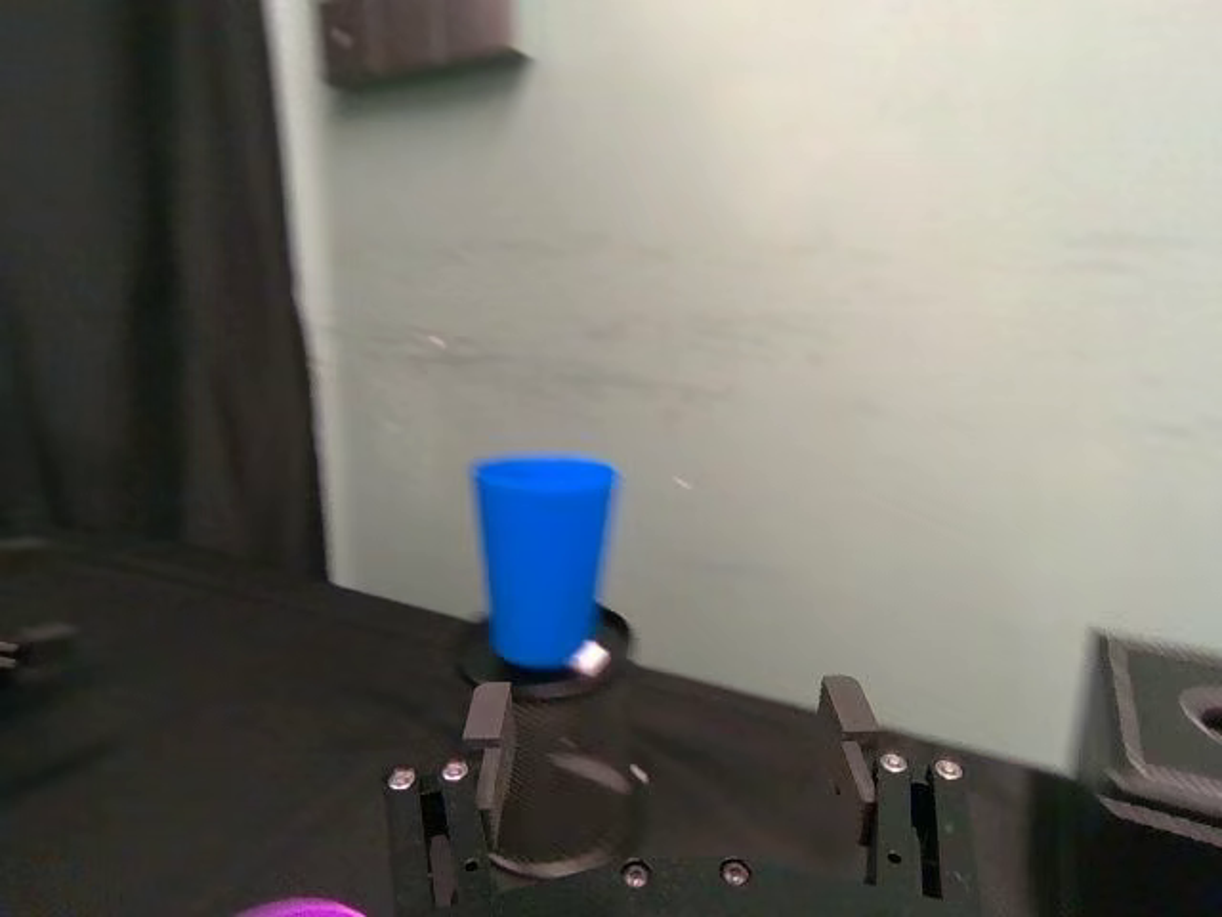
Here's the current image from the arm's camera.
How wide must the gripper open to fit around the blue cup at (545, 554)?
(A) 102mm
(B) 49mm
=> B
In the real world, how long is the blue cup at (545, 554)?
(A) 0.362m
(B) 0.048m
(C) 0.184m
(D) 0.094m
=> D
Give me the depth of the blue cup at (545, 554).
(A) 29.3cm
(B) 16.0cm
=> A
